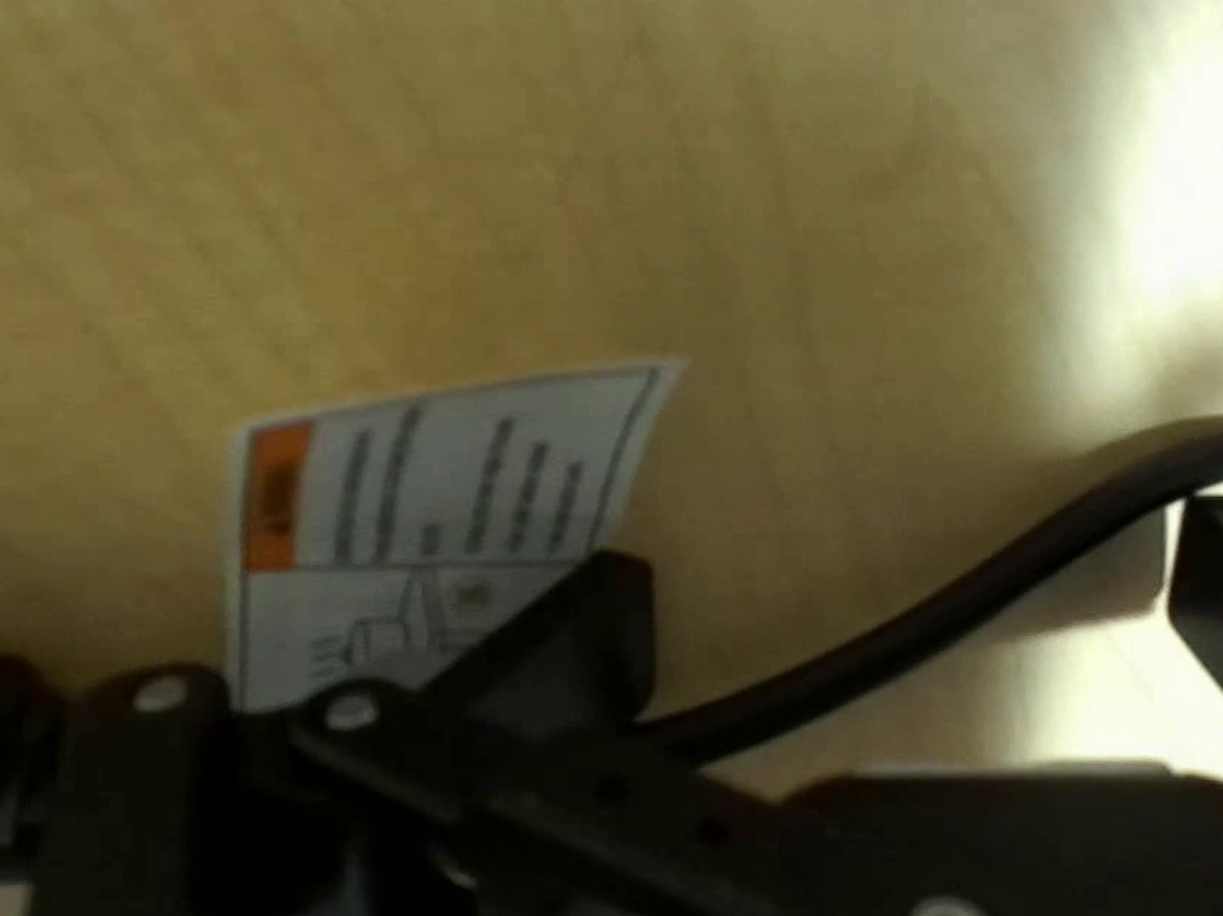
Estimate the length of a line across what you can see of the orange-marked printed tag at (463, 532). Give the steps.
Physical size ≈ 4.8 cm
Opposite edges: (232, 571), (623, 506)
Apparent size = √((623 - 232)² + (571 - 506)²) = 396 px
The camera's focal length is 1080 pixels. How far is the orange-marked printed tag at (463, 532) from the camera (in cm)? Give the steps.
Distance = focal length × physical size / apparent size = 1080 × 4.8 / 396 = 13.1 cm
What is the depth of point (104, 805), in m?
0.089
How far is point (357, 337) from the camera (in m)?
0.128
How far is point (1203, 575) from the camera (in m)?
0.154
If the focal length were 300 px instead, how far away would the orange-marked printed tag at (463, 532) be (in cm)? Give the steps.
Distance = focal length × physical size / apparent size = 300 × 4.8 / 396 = 3.6 cm
